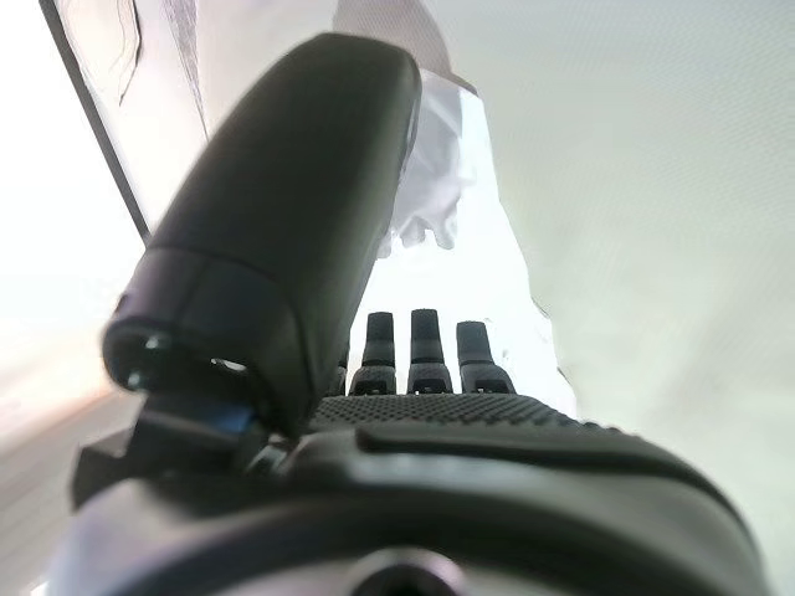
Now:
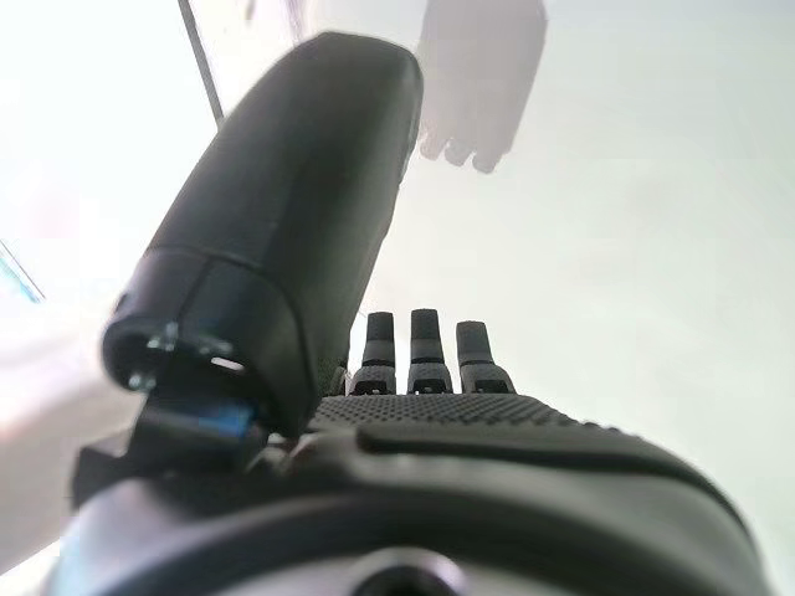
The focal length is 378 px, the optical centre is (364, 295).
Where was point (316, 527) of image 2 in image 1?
on the gripper
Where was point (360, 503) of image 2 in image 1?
on the gripper
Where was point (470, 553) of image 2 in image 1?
on the gripper
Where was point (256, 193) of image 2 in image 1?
on the gripper
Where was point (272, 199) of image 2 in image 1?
on the gripper
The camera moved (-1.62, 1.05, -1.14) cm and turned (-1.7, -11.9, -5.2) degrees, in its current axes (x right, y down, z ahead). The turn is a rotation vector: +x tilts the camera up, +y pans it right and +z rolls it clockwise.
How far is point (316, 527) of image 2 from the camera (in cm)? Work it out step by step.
Same point in image 1: it moves with the camera, so can't triangulate
Estimated depth ≈ 5.1 cm
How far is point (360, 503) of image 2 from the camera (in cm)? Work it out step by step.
Same point in image 1: it moves with the camera, so can't triangulate
Estimated depth ≈ 5.3 cm
